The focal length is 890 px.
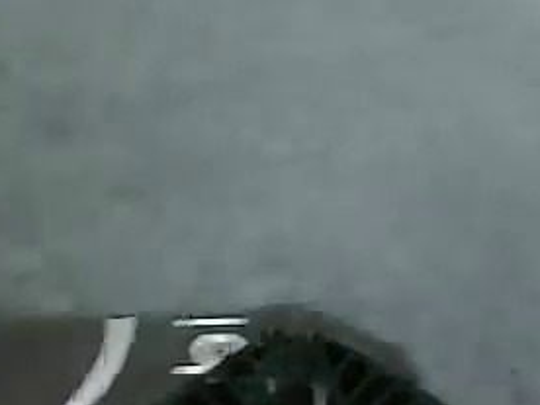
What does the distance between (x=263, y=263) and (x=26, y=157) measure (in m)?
0.09

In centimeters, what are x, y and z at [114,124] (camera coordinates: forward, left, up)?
(34.3, 5.8, 2.9)

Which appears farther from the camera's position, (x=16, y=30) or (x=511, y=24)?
(x=511, y=24)

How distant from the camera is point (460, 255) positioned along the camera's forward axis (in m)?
0.37

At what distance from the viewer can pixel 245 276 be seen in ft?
1.10

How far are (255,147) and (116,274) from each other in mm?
78

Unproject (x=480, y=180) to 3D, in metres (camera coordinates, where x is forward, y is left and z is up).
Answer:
(0.391, -0.094, 0.010)

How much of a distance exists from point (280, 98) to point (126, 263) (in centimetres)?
9.8

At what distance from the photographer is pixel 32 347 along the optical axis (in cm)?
28.7

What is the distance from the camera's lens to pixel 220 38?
374 millimetres

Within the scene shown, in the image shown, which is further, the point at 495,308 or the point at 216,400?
the point at 495,308

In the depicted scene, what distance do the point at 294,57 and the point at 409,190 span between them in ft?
0.25

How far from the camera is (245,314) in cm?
32.9

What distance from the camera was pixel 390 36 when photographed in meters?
0.40

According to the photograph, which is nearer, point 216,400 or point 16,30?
point 216,400

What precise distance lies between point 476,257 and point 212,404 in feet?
0.91

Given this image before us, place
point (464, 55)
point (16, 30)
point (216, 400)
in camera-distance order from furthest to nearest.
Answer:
point (464, 55)
point (16, 30)
point (216, 400)

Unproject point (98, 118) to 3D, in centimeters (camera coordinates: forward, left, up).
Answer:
(34.2, 6.3, 3.1)

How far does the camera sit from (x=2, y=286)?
1.009 feet

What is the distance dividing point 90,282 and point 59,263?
1.2 cm

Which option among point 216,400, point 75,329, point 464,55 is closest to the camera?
point 216,400

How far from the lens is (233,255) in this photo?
33.8 centimetres

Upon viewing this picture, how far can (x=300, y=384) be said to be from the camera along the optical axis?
0.12 metres
